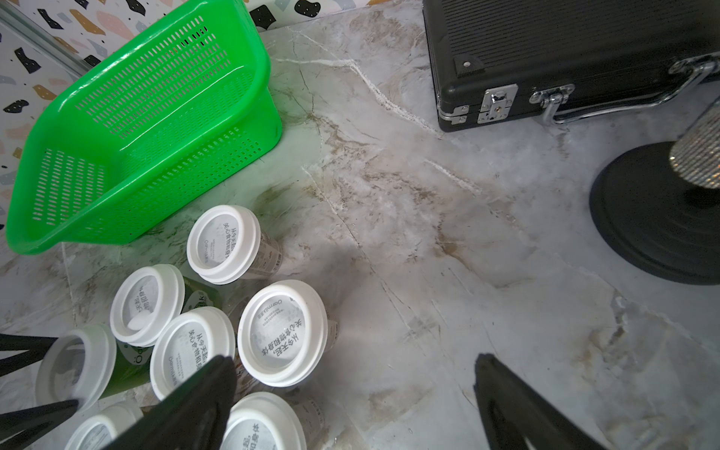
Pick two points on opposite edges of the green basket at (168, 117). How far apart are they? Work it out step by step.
True size ≈ 25.0 cm
Edge pixels: (90, 70), (181, 207)
Size in pixels = √((181 − 90)² + (207 − 70)²) = 164 px
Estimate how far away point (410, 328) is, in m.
0.23
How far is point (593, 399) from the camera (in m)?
0.18
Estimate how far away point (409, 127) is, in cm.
30.9
